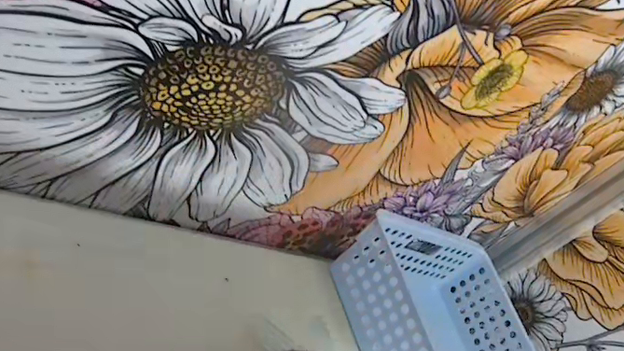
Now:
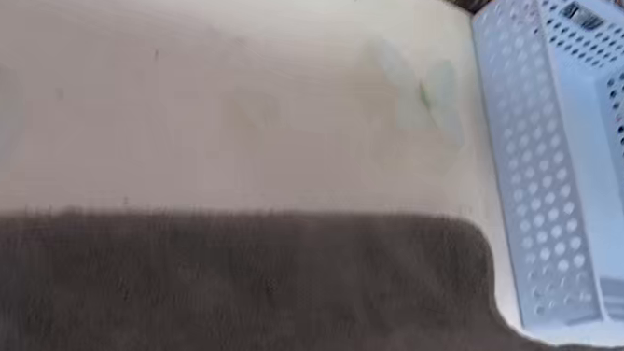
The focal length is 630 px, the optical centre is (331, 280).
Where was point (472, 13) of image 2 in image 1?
[329, 259]
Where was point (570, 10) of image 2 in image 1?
[412, 244]
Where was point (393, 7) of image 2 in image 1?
[260, 279]
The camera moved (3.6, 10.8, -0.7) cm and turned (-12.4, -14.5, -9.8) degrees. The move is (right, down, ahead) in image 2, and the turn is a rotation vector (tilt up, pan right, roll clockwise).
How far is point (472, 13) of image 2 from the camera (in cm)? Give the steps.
Same point in image 1: (329, 259)
Lens distortion: small, but non-square pixels can throw off triangulation
Depth ≈ 68.1 cm
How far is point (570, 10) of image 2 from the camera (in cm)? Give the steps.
Same point in image 1: (412, 244)
Lens distortion: small, but non-square pixels can throw off triangulation
Depth ≈ 66.0 cm
